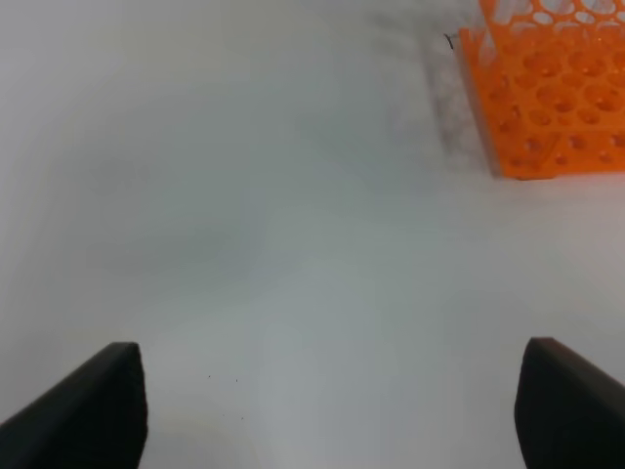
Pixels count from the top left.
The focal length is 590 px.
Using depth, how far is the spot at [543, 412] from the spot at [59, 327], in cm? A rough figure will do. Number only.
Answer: 34
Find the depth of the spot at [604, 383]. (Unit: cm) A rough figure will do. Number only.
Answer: 10
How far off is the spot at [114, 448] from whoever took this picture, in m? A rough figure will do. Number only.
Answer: 0.11
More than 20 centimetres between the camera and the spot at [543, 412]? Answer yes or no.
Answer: no
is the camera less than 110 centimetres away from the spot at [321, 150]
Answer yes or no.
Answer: yes
